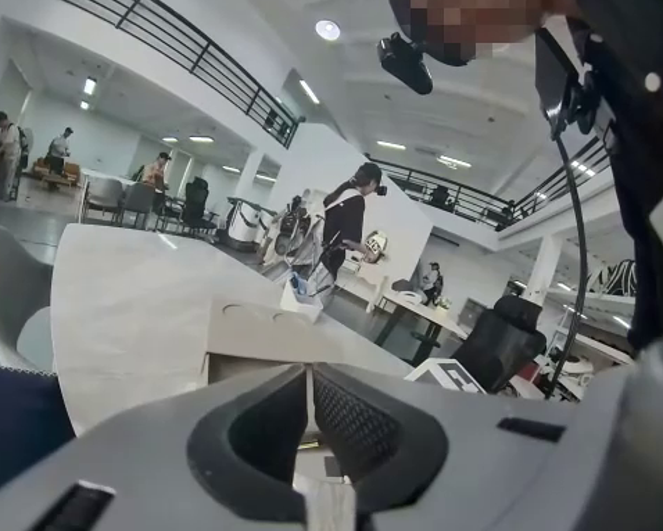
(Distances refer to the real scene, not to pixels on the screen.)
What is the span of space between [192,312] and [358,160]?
14.809 feet

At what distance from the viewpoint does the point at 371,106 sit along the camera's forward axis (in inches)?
228.83

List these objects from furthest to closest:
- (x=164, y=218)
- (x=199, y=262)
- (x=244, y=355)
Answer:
(x=164, y=218), (x=199, y=262), (x=244, y=355)

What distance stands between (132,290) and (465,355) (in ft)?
5.514

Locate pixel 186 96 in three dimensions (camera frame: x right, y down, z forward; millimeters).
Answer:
(-2303, -2801, 2324)

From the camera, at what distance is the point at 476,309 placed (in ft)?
17.195

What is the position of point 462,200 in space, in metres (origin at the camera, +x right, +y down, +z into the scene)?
(3.600, -1.733, 5.148)

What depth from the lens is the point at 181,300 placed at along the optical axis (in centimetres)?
42.0

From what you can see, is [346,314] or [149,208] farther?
[346,314]

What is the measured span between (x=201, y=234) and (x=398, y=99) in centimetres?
649.1

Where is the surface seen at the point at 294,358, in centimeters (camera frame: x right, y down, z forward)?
(-6.0, 15.8, 33.3)

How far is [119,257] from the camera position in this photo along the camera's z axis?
41.8cm

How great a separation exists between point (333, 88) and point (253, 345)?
7.266 meters

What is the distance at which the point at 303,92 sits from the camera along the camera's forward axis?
5.608 metres

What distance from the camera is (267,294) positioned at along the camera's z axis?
2.275 feet

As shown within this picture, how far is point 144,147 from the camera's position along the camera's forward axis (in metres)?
4.294

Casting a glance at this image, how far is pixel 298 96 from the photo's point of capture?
19.208 ft

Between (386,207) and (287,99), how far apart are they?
549.9 cm

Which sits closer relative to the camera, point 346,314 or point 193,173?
point 346,314

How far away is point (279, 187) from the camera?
190.95 inches

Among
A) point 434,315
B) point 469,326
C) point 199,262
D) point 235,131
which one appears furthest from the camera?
point 469,326

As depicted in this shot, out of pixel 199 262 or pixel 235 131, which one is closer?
pixel 199 262

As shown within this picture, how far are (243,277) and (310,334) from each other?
1.401 feet
